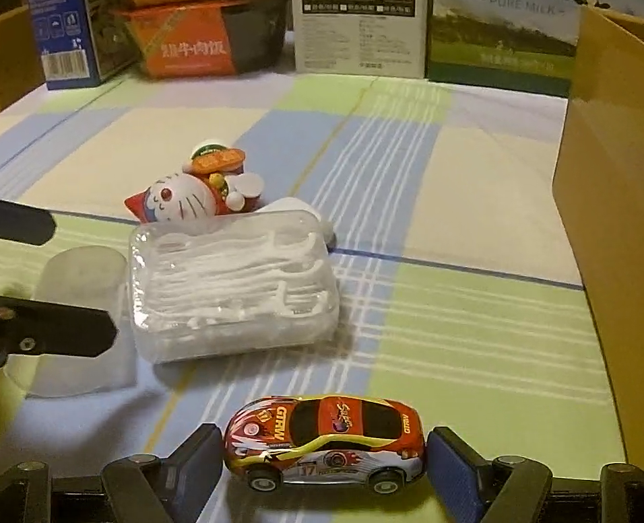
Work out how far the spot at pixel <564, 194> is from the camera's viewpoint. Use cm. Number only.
27.3
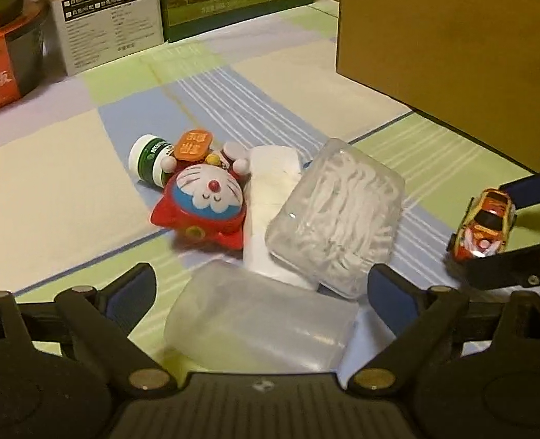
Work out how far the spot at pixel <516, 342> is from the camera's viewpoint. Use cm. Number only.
6.6
